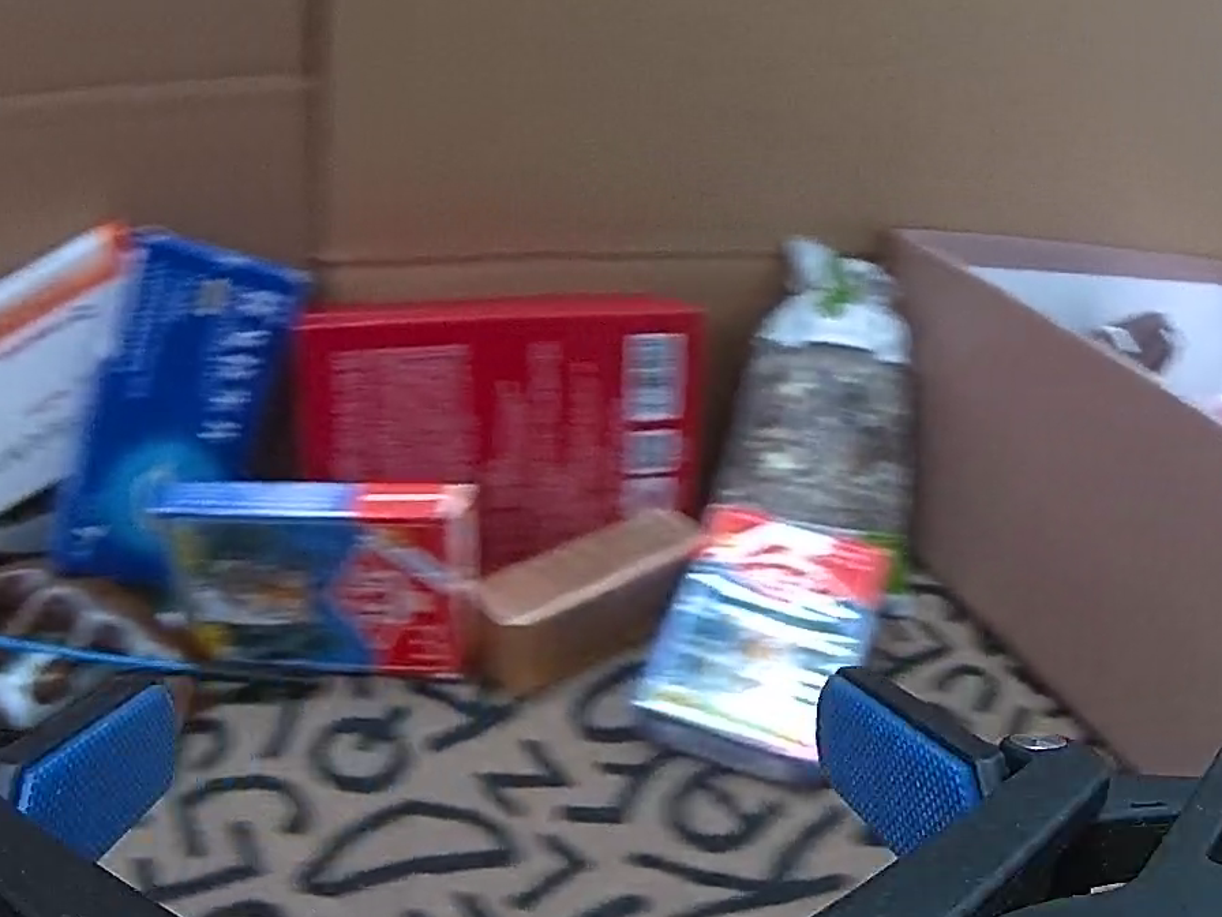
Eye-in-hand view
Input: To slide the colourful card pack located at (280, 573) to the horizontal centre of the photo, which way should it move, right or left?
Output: right
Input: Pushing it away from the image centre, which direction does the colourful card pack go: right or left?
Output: left
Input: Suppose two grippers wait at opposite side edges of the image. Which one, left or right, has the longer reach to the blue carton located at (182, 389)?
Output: right
